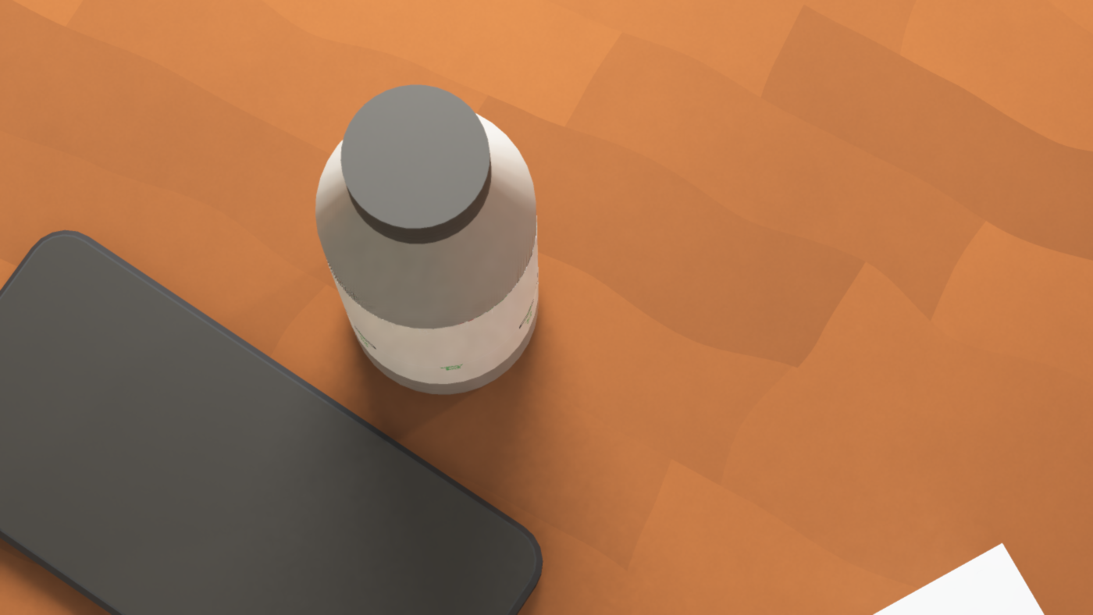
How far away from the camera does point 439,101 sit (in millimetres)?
499

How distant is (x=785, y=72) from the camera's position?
2.103 feet

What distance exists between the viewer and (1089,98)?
2.098 feet

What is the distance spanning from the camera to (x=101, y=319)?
619 millimetres

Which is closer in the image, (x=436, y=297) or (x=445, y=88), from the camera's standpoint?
(x=436, y=297)

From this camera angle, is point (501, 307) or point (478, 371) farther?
point (478, 371)

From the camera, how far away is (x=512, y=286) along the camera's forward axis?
1.785 feet

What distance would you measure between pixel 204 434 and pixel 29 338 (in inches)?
2.00

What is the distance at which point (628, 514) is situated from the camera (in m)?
0.617

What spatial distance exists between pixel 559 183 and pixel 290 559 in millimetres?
118

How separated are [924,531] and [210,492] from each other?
0.177 metres

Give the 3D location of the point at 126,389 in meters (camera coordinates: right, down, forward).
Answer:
(-0.104, 0.020, 0.615)

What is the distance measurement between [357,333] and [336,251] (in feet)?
0.244

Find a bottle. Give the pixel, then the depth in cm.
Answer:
[432,239], 50.4 cm

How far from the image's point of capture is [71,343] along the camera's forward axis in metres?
0.618

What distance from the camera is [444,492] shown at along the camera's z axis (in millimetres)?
610

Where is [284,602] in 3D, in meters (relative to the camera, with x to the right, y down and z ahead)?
(-0.064, 0.072, 0.604)
